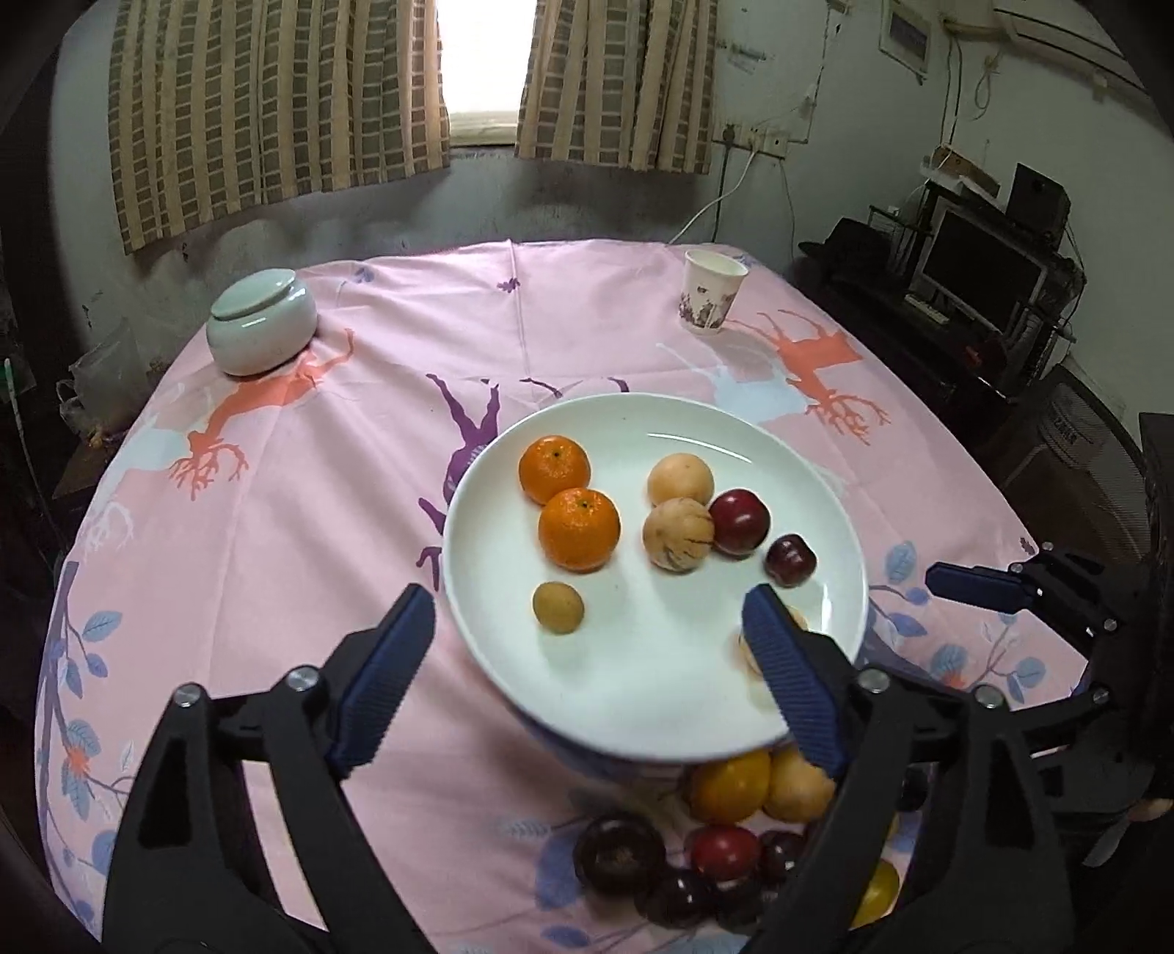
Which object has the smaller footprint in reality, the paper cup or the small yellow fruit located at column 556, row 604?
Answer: small yellow fruit
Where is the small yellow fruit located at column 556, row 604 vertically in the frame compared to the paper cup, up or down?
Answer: down
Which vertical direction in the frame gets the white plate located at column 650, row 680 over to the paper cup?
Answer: up
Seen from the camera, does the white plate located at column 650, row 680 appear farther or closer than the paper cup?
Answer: closer
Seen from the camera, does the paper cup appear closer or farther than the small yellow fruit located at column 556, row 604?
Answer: farther
